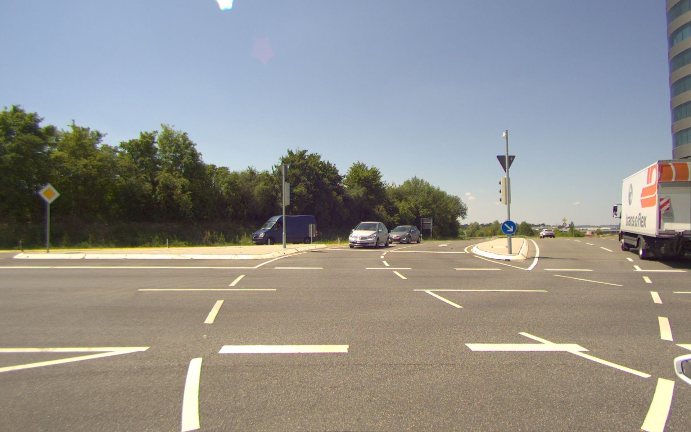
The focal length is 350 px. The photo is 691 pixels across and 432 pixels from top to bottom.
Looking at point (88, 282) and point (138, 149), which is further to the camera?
point (138, 149)

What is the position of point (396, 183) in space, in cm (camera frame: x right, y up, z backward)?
(862, 610, -6307)

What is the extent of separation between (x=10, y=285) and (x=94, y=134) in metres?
28.2

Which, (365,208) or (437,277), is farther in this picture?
(365,208)

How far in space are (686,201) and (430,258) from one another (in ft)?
27.8

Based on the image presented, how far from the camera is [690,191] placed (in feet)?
38.2

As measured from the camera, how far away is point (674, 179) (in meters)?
11.9

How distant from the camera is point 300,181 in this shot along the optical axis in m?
41.1

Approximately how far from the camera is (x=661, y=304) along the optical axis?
265 inches

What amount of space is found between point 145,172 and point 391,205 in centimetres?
3686

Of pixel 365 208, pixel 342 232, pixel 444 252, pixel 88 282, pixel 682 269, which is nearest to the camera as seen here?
pixel 88 282

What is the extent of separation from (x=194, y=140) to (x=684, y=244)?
35.8 metres

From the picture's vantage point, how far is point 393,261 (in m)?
12.4

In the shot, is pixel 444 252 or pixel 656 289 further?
pixel 444 252

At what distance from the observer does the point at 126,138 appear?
100 ft

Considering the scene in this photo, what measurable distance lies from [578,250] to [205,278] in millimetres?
16639

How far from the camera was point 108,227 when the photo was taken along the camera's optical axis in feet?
92.6

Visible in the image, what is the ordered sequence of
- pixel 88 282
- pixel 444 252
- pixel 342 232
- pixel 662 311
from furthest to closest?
pixel 342 232 → pixel 444 252 → pixel 88 282 → pixel 662 311

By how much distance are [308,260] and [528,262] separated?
311 inches

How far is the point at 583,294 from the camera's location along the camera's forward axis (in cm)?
740

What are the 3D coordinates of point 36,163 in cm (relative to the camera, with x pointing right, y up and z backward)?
(-2543, 428, -2894)

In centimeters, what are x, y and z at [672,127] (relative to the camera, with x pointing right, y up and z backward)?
(4717, 1269, -5156)

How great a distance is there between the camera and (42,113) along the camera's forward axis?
94.9 ft
